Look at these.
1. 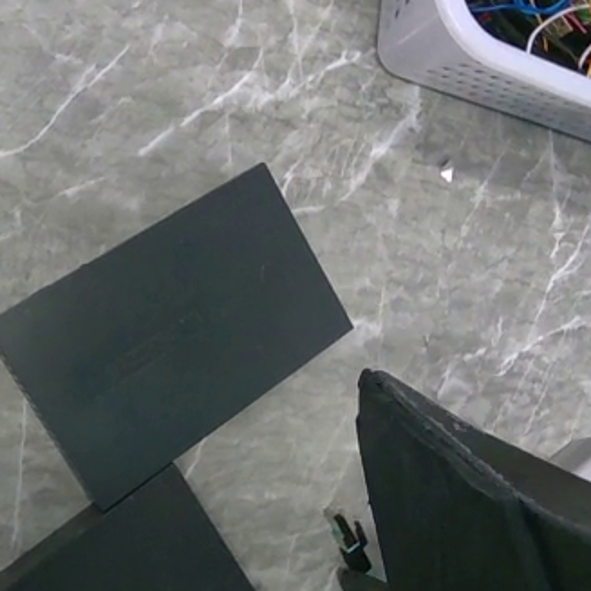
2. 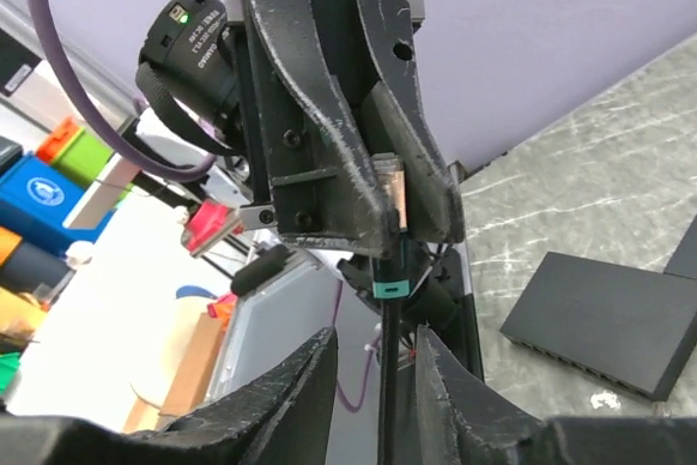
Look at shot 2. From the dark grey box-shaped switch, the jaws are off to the left as seen in the photo.
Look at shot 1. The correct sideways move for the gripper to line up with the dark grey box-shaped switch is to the left.
